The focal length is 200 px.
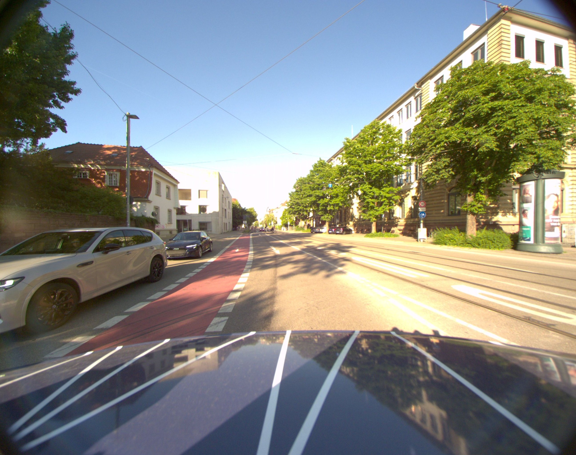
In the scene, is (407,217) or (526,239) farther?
(407,217)

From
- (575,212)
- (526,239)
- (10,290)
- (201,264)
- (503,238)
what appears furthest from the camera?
(575,212)

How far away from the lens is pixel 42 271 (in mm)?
3239

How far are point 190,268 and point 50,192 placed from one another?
1014cm

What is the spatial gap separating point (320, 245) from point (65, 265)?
49.1 ft

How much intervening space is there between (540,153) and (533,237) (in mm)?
4508

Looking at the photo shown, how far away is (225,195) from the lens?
177 ft

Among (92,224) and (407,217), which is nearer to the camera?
(92,224)

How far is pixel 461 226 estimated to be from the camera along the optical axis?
20304 millimetres

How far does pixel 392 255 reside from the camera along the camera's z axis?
11286 millimetres

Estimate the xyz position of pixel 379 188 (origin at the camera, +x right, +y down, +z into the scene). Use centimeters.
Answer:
(1198, -543, 2699)

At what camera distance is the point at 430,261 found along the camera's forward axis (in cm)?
921

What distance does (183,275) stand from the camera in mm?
7548

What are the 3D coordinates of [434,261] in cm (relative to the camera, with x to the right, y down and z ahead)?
(656, 145, 915)

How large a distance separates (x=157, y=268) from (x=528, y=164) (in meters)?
18.1

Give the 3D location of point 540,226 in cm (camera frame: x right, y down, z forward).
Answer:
(1355, -16, 1092)

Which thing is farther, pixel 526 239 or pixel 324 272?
pixel 526 239

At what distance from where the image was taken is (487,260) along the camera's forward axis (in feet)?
31.2

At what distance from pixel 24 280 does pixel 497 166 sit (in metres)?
20.6

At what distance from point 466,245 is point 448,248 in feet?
3.72

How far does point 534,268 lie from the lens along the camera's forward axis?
7.84 metres

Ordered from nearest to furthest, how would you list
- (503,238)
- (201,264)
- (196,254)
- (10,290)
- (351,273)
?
1. (10,290)
2. (351,273)
3. (201,264)
4. (196,254)
5. (503,238)

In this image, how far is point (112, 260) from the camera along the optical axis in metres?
4.49
